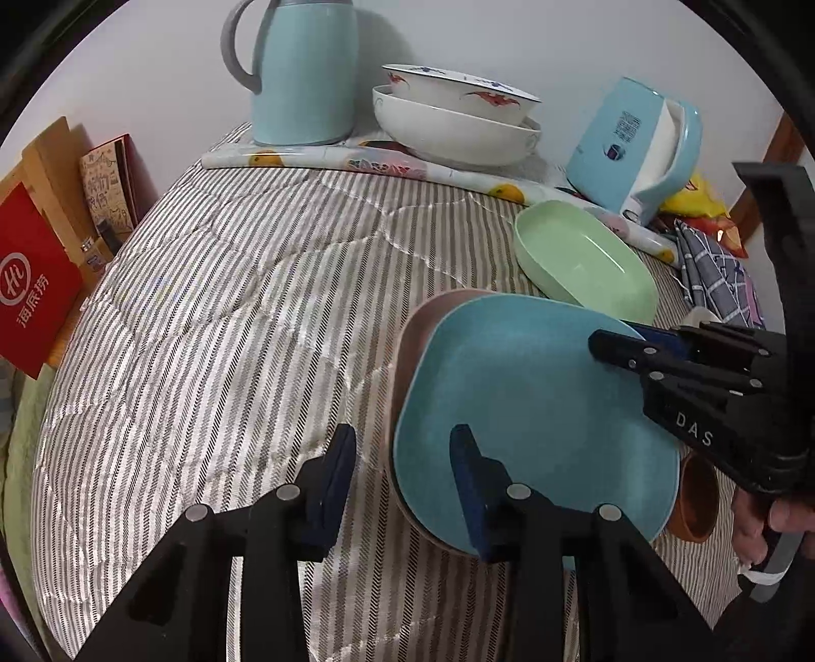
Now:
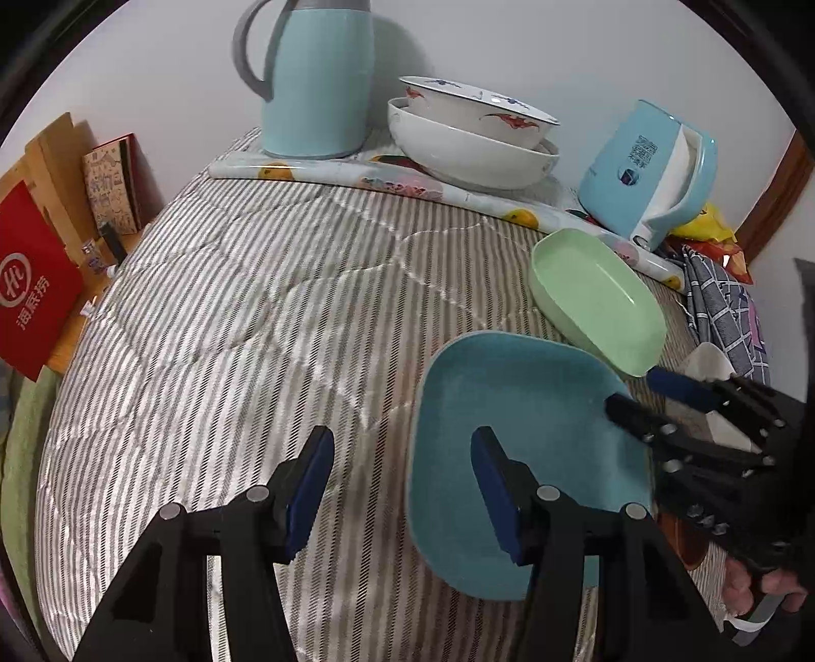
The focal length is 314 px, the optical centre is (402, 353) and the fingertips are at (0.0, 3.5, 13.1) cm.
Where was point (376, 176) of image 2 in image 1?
[362, 158]
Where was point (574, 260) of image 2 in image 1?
[561, 231]
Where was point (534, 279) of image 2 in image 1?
[520, 248]
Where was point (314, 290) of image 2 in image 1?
[301, 262]
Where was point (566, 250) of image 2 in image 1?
[552, 222]
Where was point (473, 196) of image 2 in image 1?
[458, 173]
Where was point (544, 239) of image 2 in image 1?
[528, 209]
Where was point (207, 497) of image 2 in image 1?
[191, 462]
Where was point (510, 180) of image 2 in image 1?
[494, 157]
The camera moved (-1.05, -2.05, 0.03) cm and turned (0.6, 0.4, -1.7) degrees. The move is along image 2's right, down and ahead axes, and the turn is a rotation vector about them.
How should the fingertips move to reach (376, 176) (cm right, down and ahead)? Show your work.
Same point in image 1: (362, 158)
Lens distortion: too large to triangulate
Estimated depth ≈ 25.5 cm
Right of the camera ≈ -2.5 cm
Down from the camera ≈ -16.3 cm
Offset = (right, down, depth) - fingertips = (-2.5, -16.3, 25.5) - (0.0, 3.5, 13.1) = (-2.5, -19.8, 12.4) cm
Is that point where the fingertips would close? no
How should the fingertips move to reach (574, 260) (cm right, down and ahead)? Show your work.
Same point in image 1: (561, 231)
Lens distortion: too large to triangulate
Estimated depth ≈ 26.7 cm
Right of the camera ≈ 17.0 cm
Down from the camera ≈ -9.2 cm
Offset = (right, down, depth) - fingertips = (17.0, -9.2, 26.7) - (0.0, 3.5, 13.1) = (17.0, -12.7, 13.6) cm
Is that point where the fingertips would close? no
